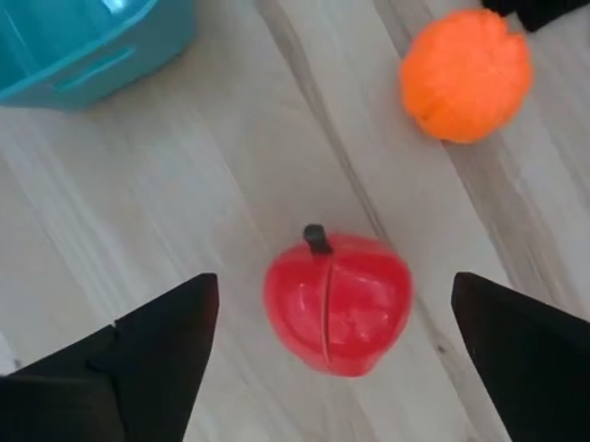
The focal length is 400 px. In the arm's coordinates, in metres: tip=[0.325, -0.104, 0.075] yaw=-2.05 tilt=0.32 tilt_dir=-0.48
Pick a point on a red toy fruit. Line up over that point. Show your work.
Red toy fruit: pixel (339, 280)
Where the gripper would land: (331, 274)
Gap right in the picture: about 0.004 m
Gap up in the picture: about -0.003 m
Picture right, in the arm's axes = (cos(yaw), sin(yaw)) = (cos(-2.05), sin(-2.05)) = (-0.461, -0.887)
Picture up, in the arm's axes = (-sin(yaw), cos(yaw)) = (0.887, -0.461)
Move = gap right * picture right + gap up * picture up = 0.004 * (-0.461, -0.887) + (-0.003) * (0.887, -0.461) = (-0.005, -0.002) m
Goal = tip + move = (0.325, -0.104) + (-0.005, -0.002) = (0.320, -0.106) m
Distance to move = sqrt((-0.005)^2 + (-0.002)^2) = 0.005 m
Already lined up (within 0.02 m)? 0.005 < 0.02, so yes
